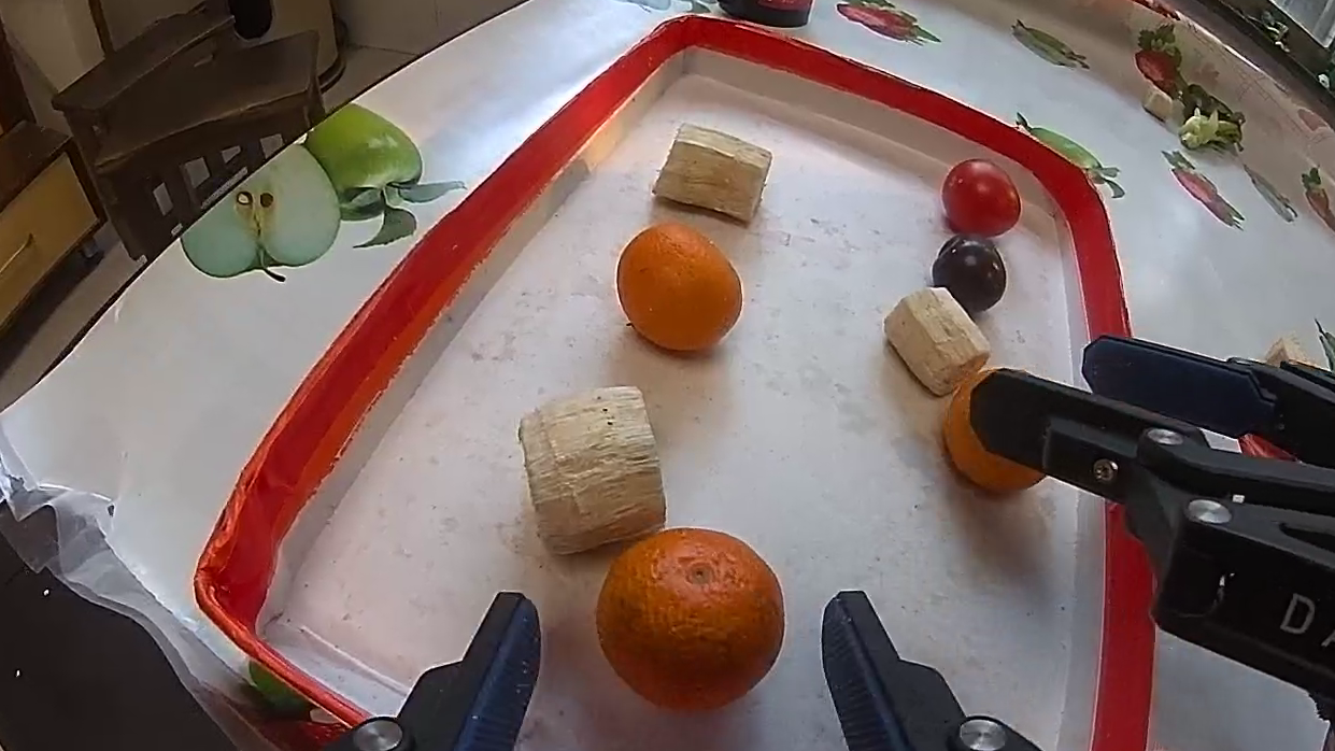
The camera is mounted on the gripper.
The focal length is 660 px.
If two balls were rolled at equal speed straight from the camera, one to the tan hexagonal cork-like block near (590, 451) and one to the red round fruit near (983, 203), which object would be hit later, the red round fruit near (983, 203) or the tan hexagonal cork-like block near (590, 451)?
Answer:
the red round fruit
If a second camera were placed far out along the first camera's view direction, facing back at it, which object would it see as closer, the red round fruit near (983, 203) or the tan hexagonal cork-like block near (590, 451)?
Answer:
the red round fruit
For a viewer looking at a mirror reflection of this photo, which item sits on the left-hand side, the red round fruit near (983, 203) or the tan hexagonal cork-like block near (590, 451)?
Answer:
the red round fruit
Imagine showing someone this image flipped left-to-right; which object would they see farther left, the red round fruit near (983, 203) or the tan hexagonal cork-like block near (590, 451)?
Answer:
the red round fruit
